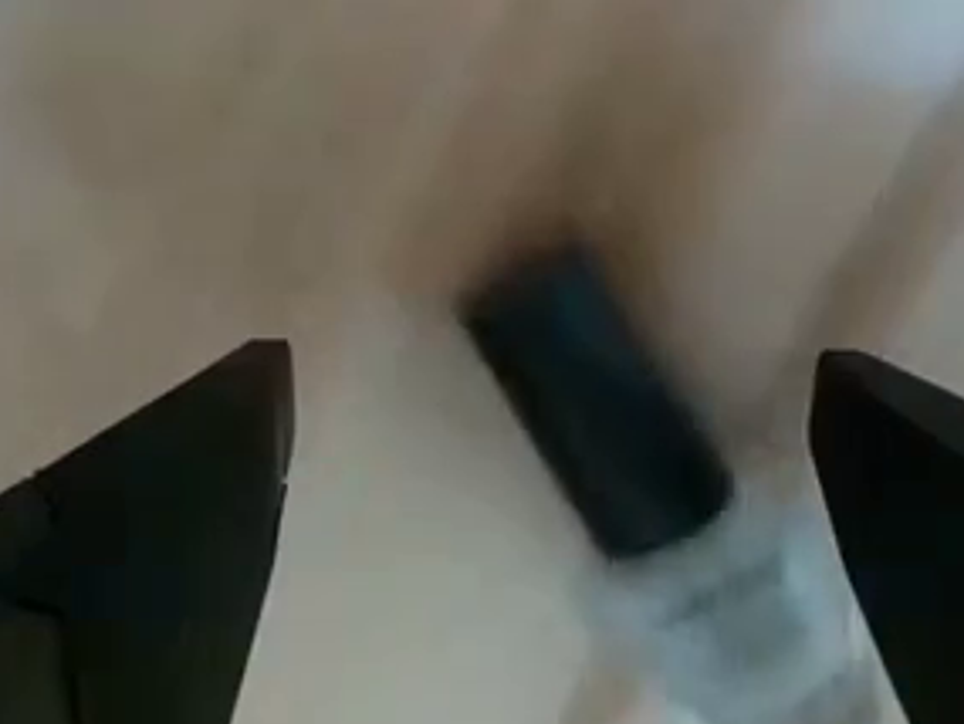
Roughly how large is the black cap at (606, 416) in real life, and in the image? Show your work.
Actual span ≈ 3.8 cm
Edges: (513, 266), (682, 539)
Span in the image = √((682 - 513)² + (539 - 266)²) = 321 px
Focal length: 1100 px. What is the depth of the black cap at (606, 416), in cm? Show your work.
Distance = focal length · actual span / span in the image = 1100 · 3.8 / 321 = 13.0 cm
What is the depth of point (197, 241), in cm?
13.6
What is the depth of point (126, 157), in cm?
13.5
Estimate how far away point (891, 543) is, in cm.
8.9
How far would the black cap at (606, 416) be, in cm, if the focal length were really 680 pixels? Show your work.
Distance = focal length · actual span / span in the image = 680 · 3.8 / 321 = 8.0 cm
